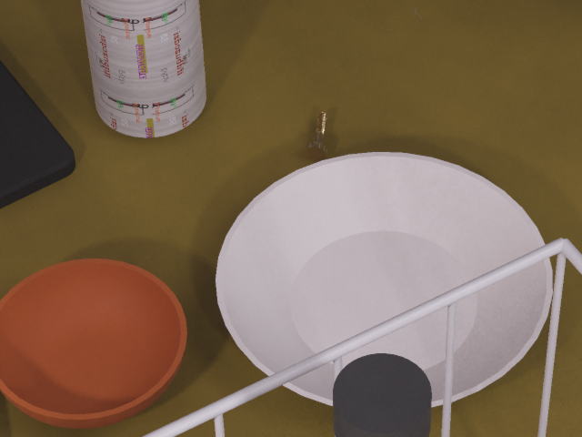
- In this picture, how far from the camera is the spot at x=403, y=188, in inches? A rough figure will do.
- Somewhere near 42 inches.
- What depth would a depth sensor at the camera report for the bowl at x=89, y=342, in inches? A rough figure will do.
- Estimated at 40 inches.
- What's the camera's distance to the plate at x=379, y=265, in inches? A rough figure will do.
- Its depth is about 41 inches.
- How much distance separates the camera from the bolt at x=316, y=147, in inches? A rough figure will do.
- The camera is 43 inches from the bolt at x=316, y=147.
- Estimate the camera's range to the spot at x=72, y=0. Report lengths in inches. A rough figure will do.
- Somewhere near 47 inches.
